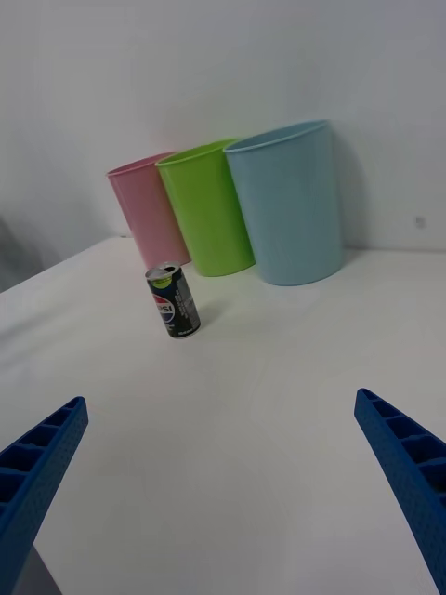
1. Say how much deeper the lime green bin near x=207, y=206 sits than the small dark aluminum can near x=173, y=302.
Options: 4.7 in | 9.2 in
4.7 in
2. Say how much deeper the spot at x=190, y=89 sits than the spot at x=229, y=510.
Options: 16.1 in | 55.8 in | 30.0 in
16.1 in
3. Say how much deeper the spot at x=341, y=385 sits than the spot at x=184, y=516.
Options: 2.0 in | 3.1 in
3.1 in
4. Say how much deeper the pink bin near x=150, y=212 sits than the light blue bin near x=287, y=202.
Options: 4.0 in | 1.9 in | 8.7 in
8.7 in
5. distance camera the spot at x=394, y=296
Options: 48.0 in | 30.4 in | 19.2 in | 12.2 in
19.2 in
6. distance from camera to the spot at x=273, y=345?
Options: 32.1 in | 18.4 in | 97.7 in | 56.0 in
18.4 in
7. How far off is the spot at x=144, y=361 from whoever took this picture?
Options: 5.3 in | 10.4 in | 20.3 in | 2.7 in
20.3 in
